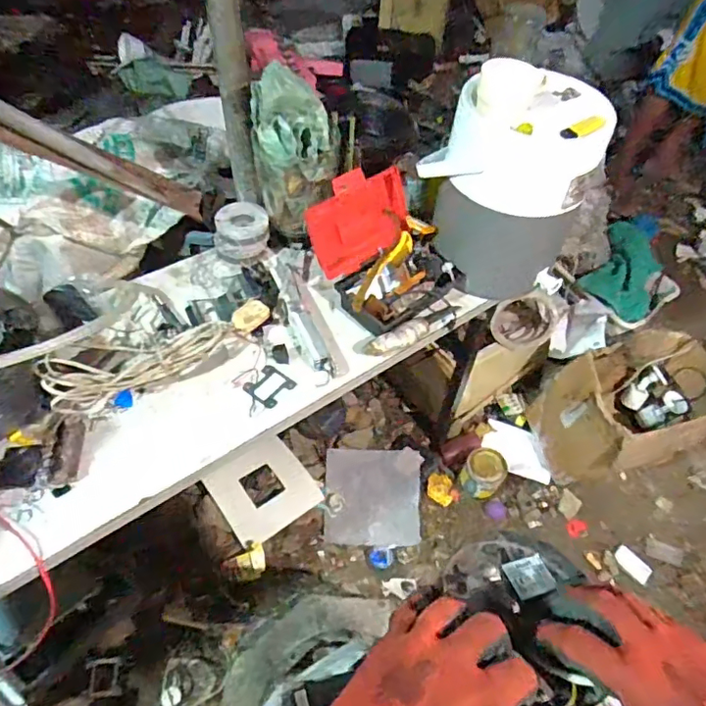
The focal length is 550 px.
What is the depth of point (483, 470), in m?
1.391
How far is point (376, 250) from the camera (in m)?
0.861
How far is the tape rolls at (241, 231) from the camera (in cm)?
99.0
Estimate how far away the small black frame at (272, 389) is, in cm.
84.7
